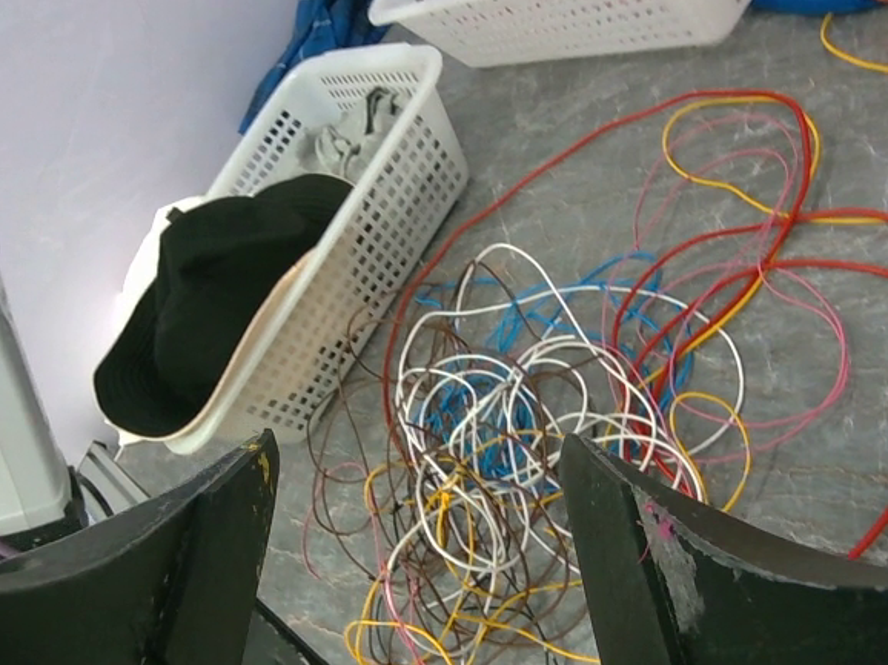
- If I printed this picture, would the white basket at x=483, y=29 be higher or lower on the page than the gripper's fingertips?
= higher
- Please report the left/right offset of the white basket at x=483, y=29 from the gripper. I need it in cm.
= right 5.0
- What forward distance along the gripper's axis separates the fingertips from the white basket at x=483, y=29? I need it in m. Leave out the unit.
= 0.431
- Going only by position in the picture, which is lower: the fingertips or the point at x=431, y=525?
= the point at x=431, y=525
